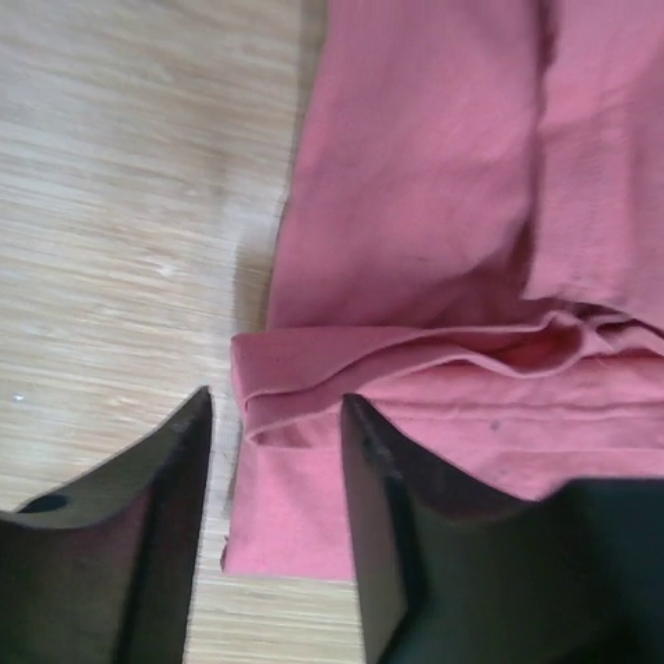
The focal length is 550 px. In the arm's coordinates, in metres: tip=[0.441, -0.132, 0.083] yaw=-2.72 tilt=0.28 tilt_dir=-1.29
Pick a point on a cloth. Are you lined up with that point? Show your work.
Cloth: at (505, 248)
Spot straight below the gripper: (277, 331)
Gap right in the image ≈ 0.079 m
Gap up in the image ≈ 0.019 m
Image right, in the arm's axes = (cos(yaw), sin(yaw)) = (cos(-2.72), sin(-2.72)) = (-0.912, -0.409)
Image up, in the arm's axes = (-sin(yaw), cos(yaw)) = (0.409, -0.912)
Move = gap right * image right + gap up * image up = 0.079 * (-0.912, -0.409) + 0.019 * (0.409, -0.912) = (-0.064, -0.050) m
New position = tip + move = (0.441, -0.132) + (-0.064, -0.050) = (0.377, -0.182) m
Distance to move = sqrt((-0.064)^2 + (-0.050)^2) = 0.081 m
Lined up (within 0.02 m)? 0.081 >= 0.02, so no
